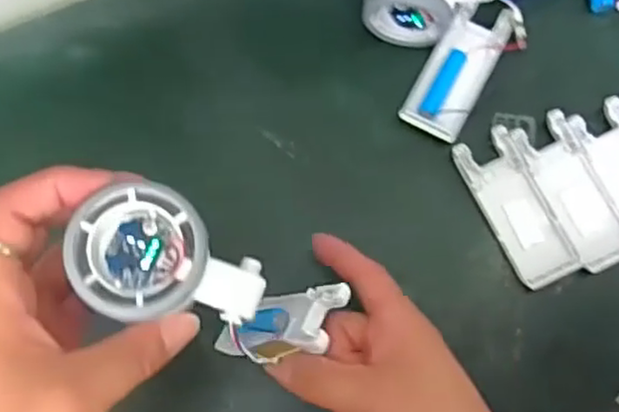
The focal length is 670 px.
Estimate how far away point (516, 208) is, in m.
0.427
